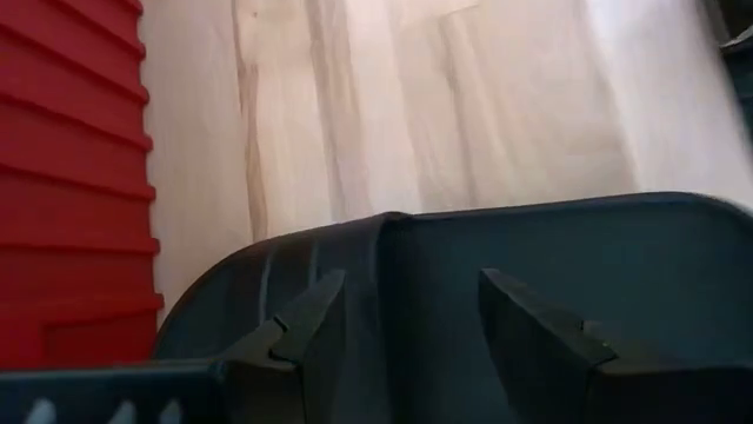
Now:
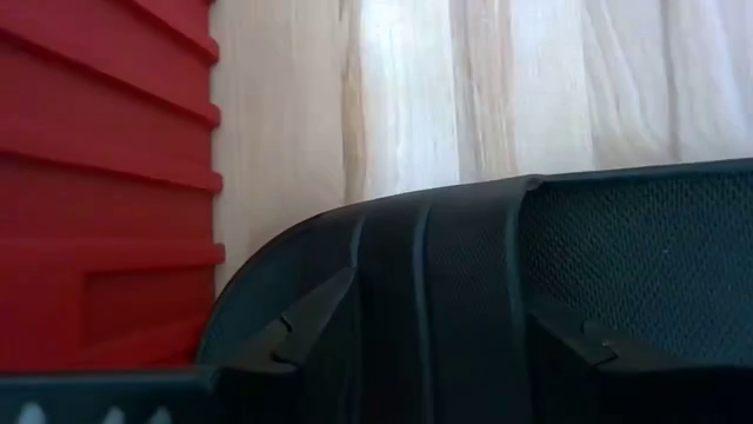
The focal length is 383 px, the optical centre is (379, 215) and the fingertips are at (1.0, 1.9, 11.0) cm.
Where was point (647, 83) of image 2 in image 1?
[450, 150]
